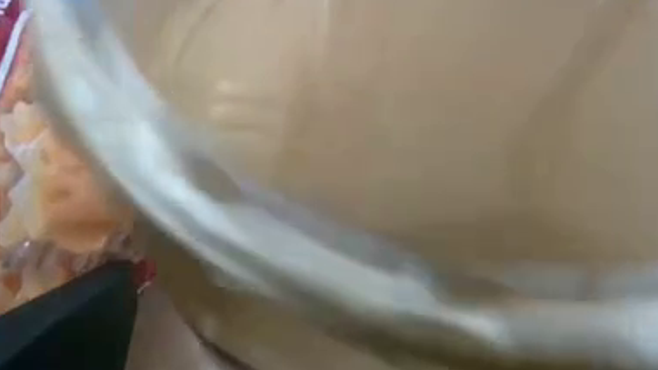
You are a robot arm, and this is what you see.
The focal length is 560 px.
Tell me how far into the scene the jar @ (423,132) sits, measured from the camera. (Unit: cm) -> Roughly 16.9 centimeters
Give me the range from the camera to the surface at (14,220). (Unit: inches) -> Roughly 3.8 inches
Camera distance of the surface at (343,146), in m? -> Roughly 0.166 meters
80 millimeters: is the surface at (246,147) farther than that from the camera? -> Yes
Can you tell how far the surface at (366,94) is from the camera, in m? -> Roughly 0.174 meters
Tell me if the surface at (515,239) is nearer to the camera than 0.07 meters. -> No
